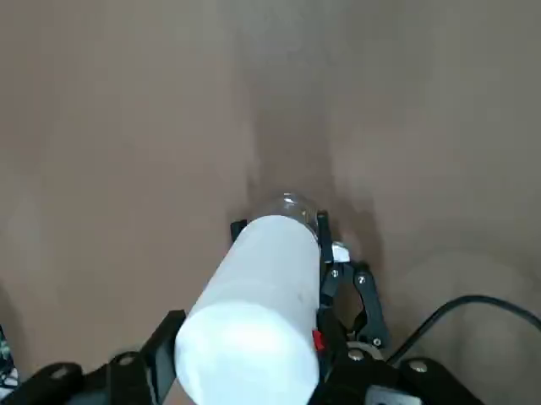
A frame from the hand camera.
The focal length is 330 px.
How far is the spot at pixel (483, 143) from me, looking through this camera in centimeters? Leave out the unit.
24.8
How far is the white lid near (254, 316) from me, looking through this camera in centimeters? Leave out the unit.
12.1
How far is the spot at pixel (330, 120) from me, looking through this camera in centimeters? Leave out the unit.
26.5
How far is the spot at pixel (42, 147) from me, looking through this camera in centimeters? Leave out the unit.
31.8
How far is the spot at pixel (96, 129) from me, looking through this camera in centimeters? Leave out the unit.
30.3
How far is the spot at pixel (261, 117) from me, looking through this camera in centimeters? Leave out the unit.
27.4
